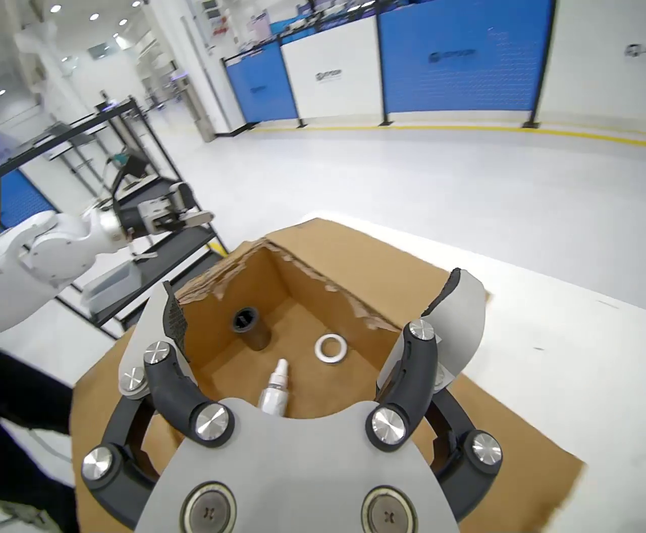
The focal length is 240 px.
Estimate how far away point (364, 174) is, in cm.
211.9
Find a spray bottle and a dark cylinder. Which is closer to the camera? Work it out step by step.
Spray bottle: pixel (272, 402), depth ≈ 33.6 cm
Dark cylinder: pixel (248, 324), depth ≈ 41.9 cm
Depths: 33.6 < 41.9
Answer: spray bottle
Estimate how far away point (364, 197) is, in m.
1.881
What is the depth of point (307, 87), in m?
3.260
